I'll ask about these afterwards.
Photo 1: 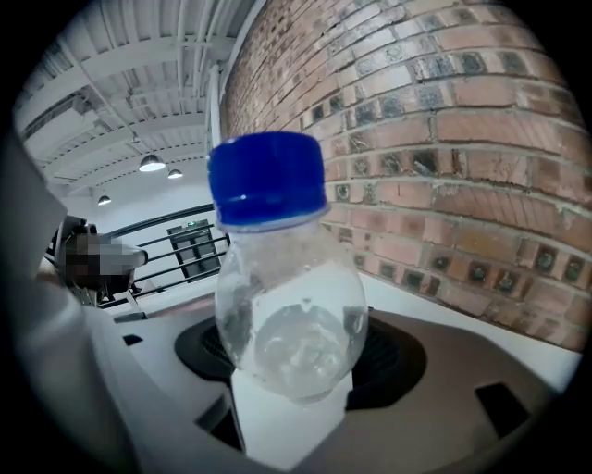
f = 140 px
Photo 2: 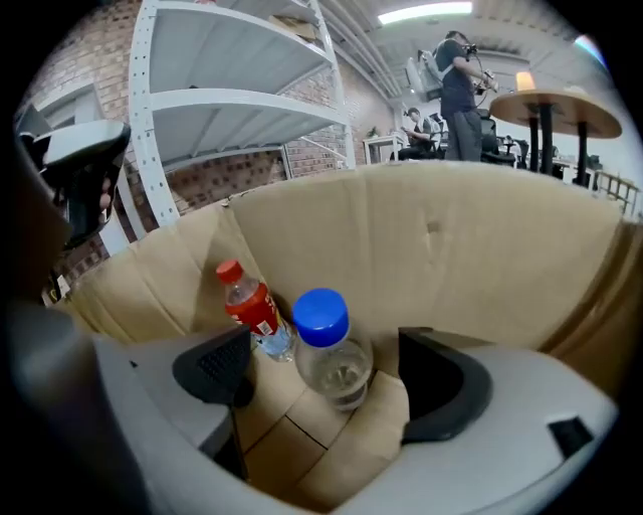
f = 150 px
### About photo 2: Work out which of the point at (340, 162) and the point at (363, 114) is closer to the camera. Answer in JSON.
{"result": "point at (340, 162)"}

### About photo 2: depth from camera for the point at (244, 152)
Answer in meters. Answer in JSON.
{"result_m": 0.85}

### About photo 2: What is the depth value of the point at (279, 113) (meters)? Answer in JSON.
{"result_m": 0.50}

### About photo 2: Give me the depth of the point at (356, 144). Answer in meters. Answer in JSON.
{"result_m": 2.13}

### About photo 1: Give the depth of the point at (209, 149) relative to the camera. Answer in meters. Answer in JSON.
{"result_m": 3.39}

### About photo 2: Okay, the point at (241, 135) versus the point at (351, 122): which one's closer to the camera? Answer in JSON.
{"result": "point at (241, 135)"}

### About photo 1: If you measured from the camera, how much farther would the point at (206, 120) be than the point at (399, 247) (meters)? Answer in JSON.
{"result_m": 1.65}

